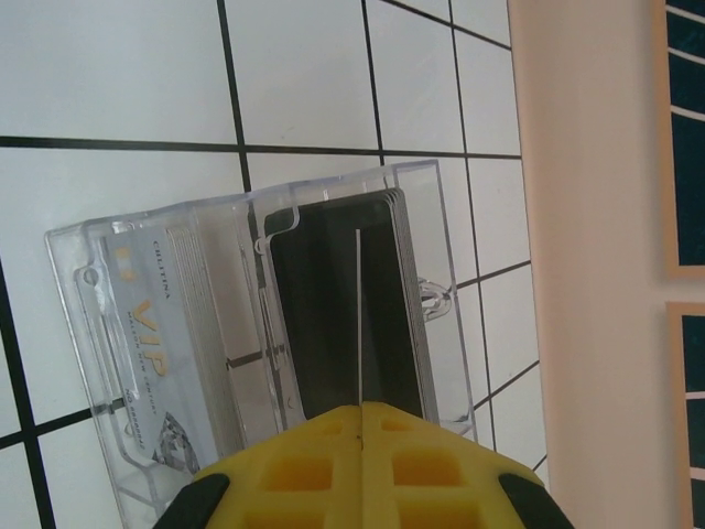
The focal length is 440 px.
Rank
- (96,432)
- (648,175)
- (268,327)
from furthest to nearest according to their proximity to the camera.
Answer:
(648,175)
(268,327)
(96,432)

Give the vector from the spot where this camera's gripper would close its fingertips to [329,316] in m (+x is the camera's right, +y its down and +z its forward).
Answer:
(-0.010, -0.018, 0.058)

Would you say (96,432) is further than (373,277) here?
Yes

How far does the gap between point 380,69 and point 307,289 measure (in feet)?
0.605

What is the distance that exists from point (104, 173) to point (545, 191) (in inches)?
15.25

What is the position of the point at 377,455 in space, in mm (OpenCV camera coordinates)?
(4, 29, 69)

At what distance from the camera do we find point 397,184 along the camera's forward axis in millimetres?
282

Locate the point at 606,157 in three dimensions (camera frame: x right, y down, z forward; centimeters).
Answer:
(23.0, -10.1, 39.0)

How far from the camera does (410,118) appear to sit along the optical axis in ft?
0.966

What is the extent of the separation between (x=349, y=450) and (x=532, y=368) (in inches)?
15.53

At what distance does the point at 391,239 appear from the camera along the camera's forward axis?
0.444ft

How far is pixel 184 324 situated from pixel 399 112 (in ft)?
0.694

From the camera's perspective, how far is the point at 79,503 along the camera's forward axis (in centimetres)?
15.8

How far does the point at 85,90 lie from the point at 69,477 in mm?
142

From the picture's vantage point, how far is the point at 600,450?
1.412ft

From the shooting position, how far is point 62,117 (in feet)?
0.512

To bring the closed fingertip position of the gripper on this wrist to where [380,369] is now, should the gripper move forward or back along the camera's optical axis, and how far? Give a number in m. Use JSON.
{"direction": "forward", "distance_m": 0.052}

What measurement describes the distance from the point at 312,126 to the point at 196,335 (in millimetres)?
144

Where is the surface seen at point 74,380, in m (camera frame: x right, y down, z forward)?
(-0.101, 0.041, 0.157)

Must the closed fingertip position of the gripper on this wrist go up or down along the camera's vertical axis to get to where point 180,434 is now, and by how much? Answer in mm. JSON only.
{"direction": "down", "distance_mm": 24}

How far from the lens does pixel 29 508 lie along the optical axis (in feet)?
0.485

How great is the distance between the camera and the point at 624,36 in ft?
1.205

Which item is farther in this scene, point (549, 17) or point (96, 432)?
point (549, 17)

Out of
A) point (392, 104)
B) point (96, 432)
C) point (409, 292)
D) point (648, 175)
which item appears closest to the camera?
point (409, 292)

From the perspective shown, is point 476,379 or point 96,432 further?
point 476,379

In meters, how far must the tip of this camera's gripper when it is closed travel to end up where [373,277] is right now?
0.058

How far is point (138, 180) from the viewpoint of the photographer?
17.4cm
